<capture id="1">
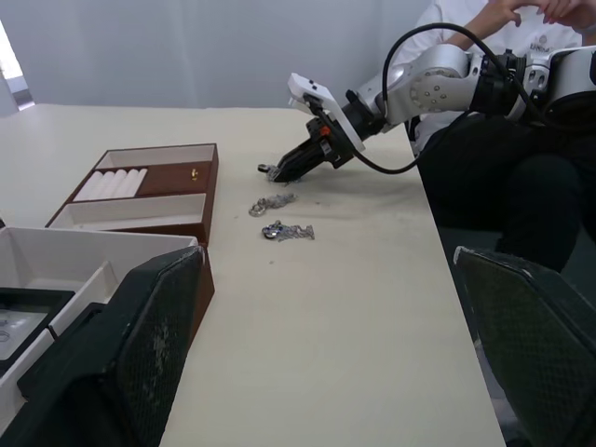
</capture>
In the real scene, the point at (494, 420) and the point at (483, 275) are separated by eighteen centimetres, point to point.
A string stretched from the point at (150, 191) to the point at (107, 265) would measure thirteen centimetres.
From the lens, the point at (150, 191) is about forty centimetres away.
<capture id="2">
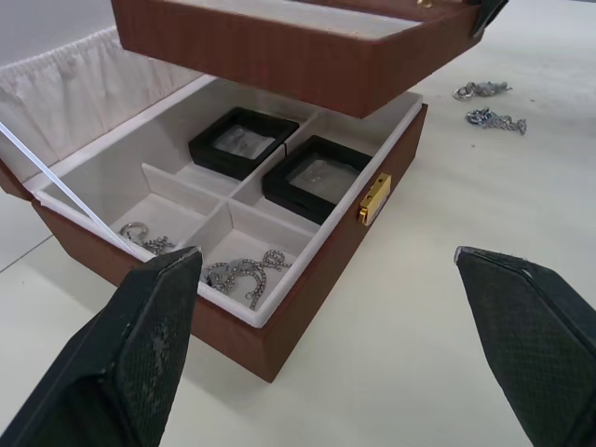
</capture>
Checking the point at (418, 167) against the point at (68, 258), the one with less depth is the point at (68, 258).
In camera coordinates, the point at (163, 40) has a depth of nineteen centimetres.
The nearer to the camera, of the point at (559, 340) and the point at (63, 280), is the point at (559, 340).
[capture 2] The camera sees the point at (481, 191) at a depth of twenty-nine centimetres.
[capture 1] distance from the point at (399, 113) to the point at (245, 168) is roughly twenty-two centimetres
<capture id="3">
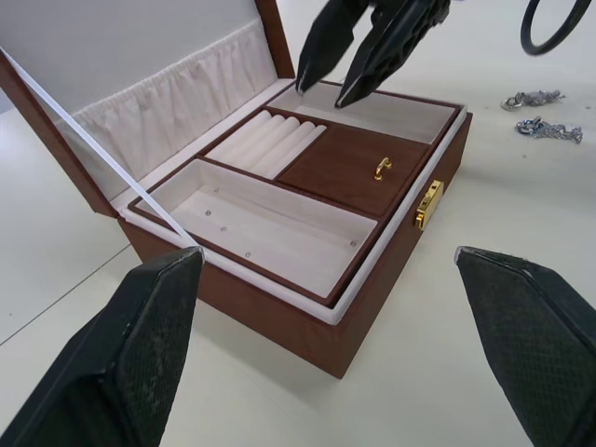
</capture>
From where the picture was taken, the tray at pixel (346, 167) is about twenty-five centimetres away.
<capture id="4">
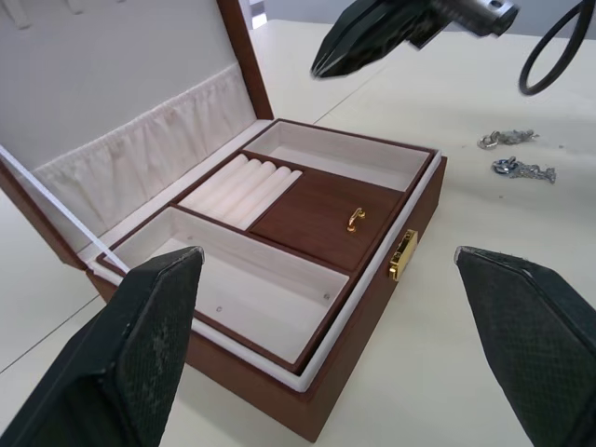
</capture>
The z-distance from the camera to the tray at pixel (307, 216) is twenty-five centimetres.
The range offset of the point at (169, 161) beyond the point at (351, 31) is ten centimetres.
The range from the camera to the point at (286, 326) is twenty centimetres.
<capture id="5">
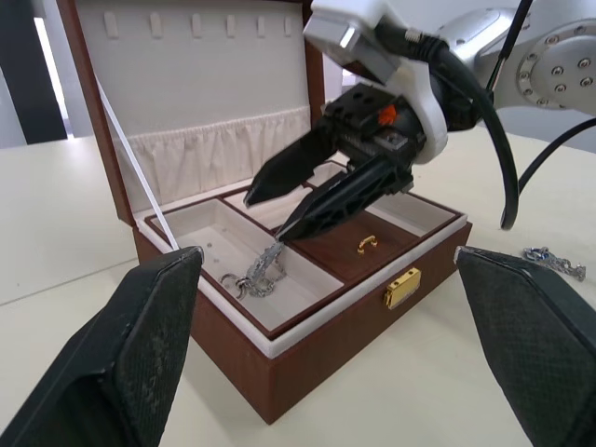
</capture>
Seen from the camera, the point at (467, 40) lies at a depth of twenty-two centimetres.
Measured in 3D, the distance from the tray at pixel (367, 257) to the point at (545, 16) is seventeen centimetres.
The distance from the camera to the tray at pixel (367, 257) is twenty-five centimetres.
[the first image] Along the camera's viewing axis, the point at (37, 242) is thirty centimetres out.
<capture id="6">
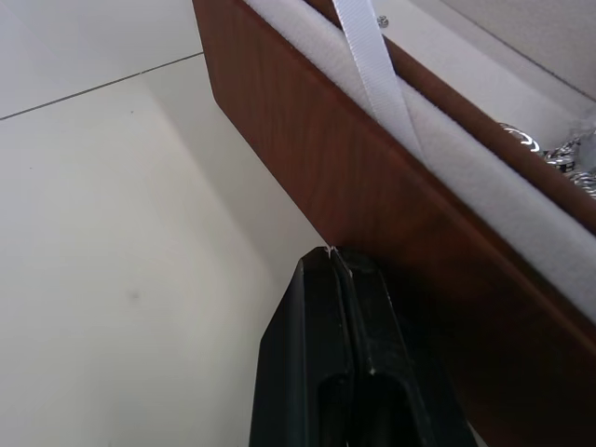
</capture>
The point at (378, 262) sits eight centimetres from the camera.
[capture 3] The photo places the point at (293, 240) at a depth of twenty-three centimetres.
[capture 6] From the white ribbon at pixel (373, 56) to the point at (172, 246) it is nine centimetres.
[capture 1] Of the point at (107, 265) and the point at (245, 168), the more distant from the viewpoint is the point at (245, 168).
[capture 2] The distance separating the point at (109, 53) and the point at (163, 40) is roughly ten centimetres.
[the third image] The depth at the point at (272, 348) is twenty-three centimetres.
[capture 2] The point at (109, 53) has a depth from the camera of twenty-six centimetres.
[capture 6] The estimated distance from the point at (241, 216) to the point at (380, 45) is eight centimetres.
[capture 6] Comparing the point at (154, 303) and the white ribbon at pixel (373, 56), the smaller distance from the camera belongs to the white ribbon at pixel (373, 56).
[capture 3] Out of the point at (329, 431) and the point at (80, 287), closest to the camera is the point at (329, 431).
